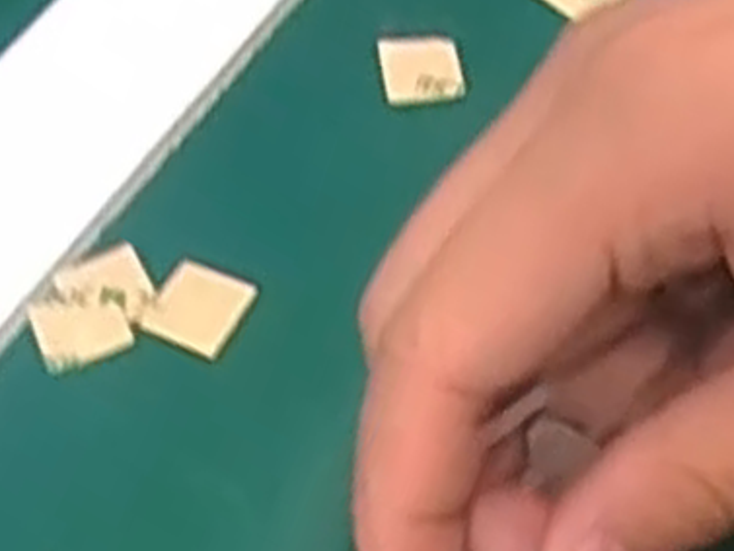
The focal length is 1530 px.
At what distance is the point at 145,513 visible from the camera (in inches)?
9.54

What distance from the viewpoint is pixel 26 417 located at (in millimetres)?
252

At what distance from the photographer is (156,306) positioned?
265mm

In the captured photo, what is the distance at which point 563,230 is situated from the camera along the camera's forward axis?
0.179m

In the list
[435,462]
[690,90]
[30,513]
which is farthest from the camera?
[30,513]

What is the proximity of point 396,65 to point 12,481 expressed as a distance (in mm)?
112

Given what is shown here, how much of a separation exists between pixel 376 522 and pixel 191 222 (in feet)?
0.309

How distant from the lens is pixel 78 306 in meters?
0.264

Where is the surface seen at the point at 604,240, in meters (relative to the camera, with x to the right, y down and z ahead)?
(0.028, -0.004, 0.178)

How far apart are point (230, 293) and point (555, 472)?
71 mm

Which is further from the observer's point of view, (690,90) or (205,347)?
(205,347)

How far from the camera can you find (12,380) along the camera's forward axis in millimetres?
257

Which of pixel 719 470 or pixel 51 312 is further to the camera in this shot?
pixel 51 312

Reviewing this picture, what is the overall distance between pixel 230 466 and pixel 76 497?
2.5cm

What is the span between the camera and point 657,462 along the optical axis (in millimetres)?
196

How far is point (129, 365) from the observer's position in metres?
0.258

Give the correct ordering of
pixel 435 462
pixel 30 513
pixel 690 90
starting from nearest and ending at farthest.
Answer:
pixel 690 90 < pixel 435 462 < pixel 30 513

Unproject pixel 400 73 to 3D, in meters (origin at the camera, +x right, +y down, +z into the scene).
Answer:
(0.006, -0.039, 0.298)

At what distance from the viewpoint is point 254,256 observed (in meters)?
0.273

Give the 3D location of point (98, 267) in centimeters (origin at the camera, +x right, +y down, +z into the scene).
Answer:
(-4.7, -0.1, 27.0)

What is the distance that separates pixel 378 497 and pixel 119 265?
9.1 centimetres

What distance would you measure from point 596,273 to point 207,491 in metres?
0.091

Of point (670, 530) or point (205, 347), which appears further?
point (205, 347)
